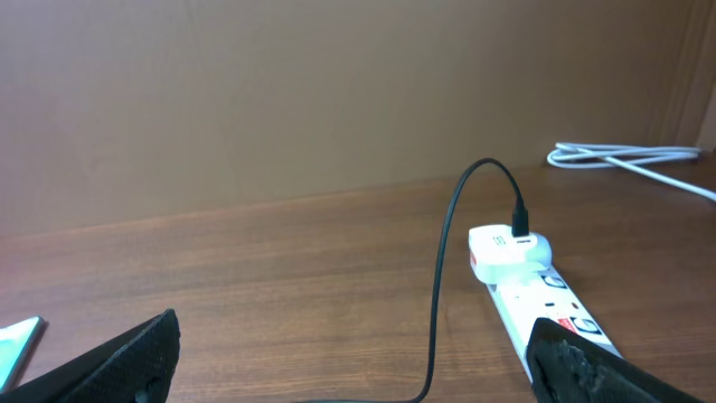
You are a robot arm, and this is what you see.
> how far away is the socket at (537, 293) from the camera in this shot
about 0.314m
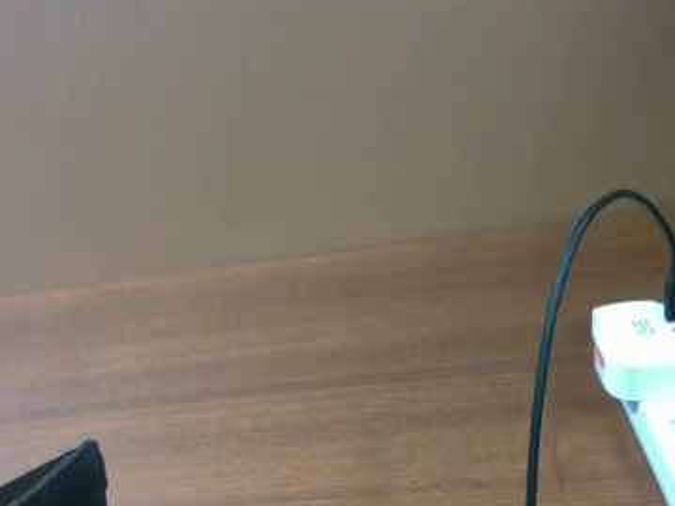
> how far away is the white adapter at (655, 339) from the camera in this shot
about 0.316m
